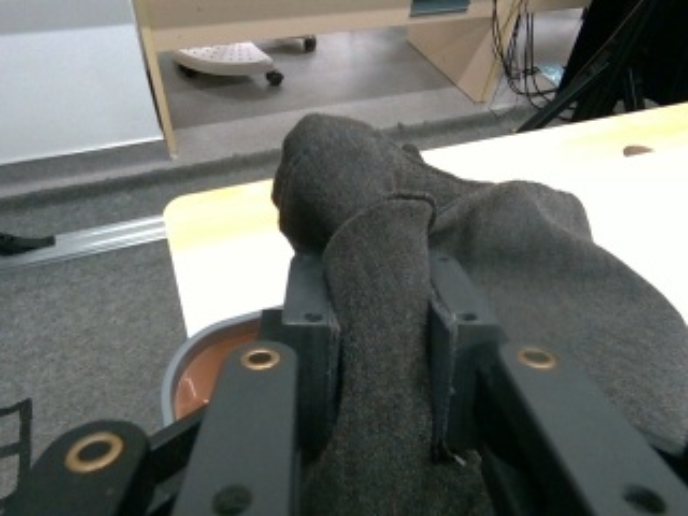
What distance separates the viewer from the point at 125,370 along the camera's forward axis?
3.158 feet

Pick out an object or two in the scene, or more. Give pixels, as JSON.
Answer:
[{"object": "tub", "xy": [207, 366]}]

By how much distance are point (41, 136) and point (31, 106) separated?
90mm

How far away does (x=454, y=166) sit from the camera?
52.0 cm

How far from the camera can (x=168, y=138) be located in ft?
4.538

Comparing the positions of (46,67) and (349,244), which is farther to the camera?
(46,67)

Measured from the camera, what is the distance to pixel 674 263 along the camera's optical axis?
42.1cm

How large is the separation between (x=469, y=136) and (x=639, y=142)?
1091mm

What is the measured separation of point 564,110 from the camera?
152.0cm

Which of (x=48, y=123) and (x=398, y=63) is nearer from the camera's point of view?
(x=48, y=123)

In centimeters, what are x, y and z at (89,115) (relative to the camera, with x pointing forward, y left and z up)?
(122.6, 69.1, 38.8)

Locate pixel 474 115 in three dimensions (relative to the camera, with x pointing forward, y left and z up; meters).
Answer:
(1.733, -0.474, 0.524)

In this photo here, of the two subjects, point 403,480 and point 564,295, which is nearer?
point 403,480

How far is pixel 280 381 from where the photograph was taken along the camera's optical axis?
0.065m

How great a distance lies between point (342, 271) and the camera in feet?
0.293

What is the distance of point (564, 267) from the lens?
0.124 metres

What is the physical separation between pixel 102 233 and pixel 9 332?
326 millimetres

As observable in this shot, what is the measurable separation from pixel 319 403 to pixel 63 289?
1204 mm
